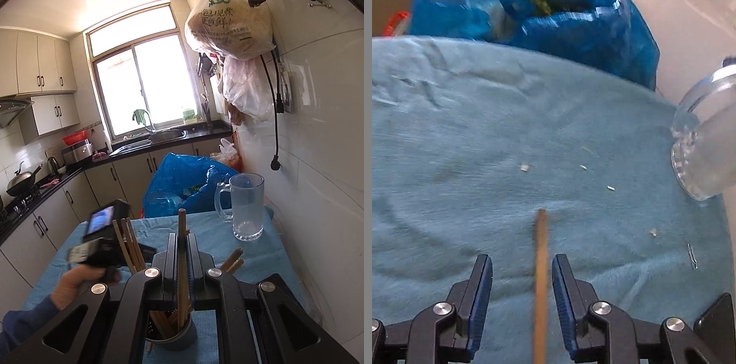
[request] Estimate the true distance between the spot at column 720, row 106 and the spot at column 690, row 212. Report lengths in centimeters. No need to be exact.
[reply] 12
[request] Estimate the true distance between the spot at column 626, row 258 and the spot at column 696, row 75. Report lengths in centimeters. No need to be exact.
[reply] 47
[request] Estimate the true distance between the spot at column 613, row 139 and the spot at column 439, row 283. Report lengths in centimeters. No need to be exact.
[reply] 19
